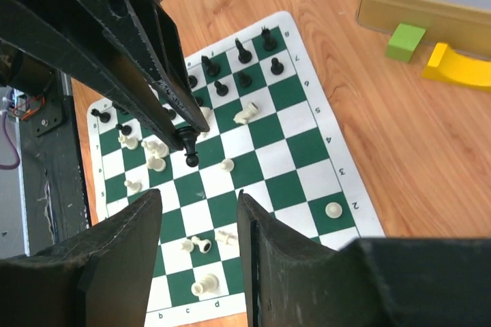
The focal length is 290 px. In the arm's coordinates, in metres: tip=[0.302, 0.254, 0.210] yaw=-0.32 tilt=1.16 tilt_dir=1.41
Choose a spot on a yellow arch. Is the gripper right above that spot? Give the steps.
Yellow arch: at (452, 68)
Going straight down, the gripper lands at: (266, 219)
Gap right in the image ≈ 0.189 m
Gap up in the image ≈ 0.134 m
Image right, in the arm's axes = (cos(yaw), sin(yaw)) = (cos(-0.32), sin(-0.32)) = (0.949, -0.315)
Image up, in the arm's axes = (-sin(yaw), cos(yaw)) = (0.315, 0.949)
Move = gap right × image right + gap up × image up = 0.189 × (0.949, -0.315) + 0.134 × (0.315, 0.949) = (0.222, 0.068) m
Target = tip + move = (0.302, 0.254) + (0.222, 0.068) = (0.524, 0.322) m
Length of the move = √(0.222² + 0.068²) = 0.232 m
Lined up (within 0.02 m)? 0.232 ≥ 0.02, so no
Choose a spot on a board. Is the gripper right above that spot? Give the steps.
Board: at (296, 173)
Going straight down, the gripper lands at: (266, 219)
Gap right in the image ≈ 0.036 m
Gap up in the image ≈ 0.049 m
Image right, in the arm's axes = (cos(yaw), sin(yaw)) = (cos(-0.32), sin(-0.32)) = (0.949, -0.315)
Image up, in the arm's axes = (-sin(yaw), cos(yaw)) = (0.315, 0.949)
Move = gap right × image right + gap up × image up = 0.036 × (0.949, -0.315) + 0.049 × (0.315, 0.949) = (0.050, 0.035) m
Target = tip + move = (0.302, 0.254) + (0.050, 0.035) = (0.352, 0.289) m
Length of the move = √(0.050² + 0.035²) = 0.061 m
Lined up (within 0.02 m)? 0.061 ≥ 0.02, so no
